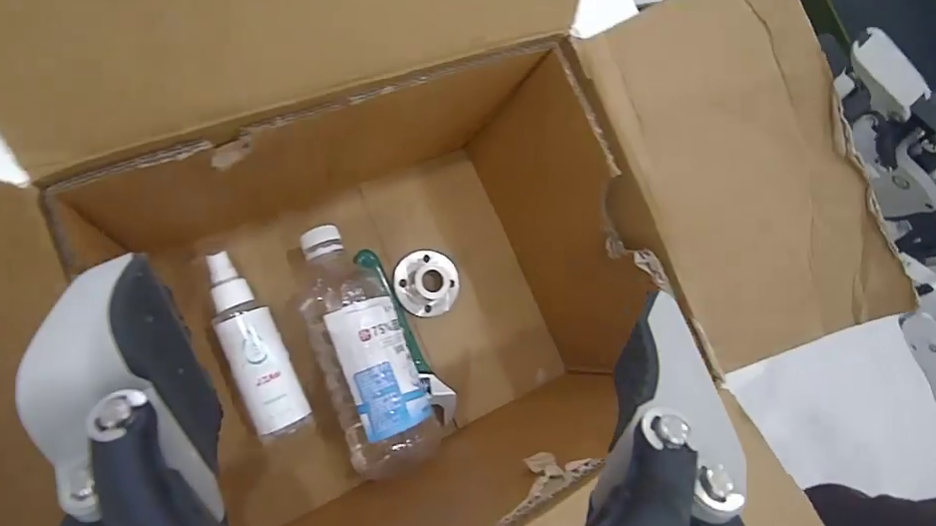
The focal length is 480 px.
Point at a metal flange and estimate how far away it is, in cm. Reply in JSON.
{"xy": [429, 279], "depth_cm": 40.1}
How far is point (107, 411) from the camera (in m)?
0.07
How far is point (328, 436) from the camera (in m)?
0.37
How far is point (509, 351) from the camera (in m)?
0.41
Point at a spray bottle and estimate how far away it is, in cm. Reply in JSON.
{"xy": [250, 363], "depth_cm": 32.3}
